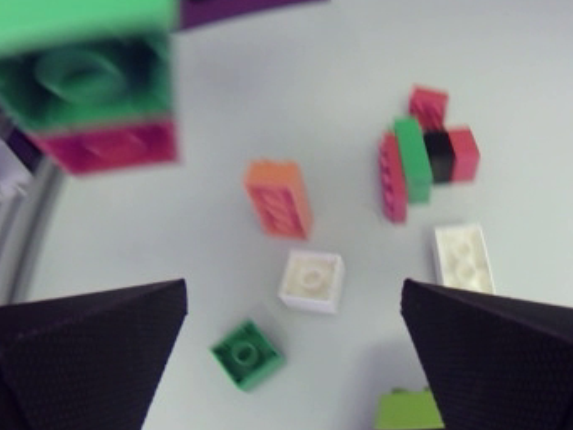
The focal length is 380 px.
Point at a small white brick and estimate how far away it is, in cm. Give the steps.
Pixel: (311, 281)
Opposite edges: (282, 276), (342, 286)
Size in the image = √((342 - 282)² + (286 - 276)²) = 61 px
Actual size ≈ 3.7 cm
Depth = focal length · actual size / size in the image = 380 · 3.7 / 61 = 23.0 cm
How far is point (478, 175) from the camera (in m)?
0.278
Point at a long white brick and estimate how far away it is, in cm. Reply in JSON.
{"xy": [466, 254], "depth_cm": 21.9}
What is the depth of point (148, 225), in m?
0.307
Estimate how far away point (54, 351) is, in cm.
5.1
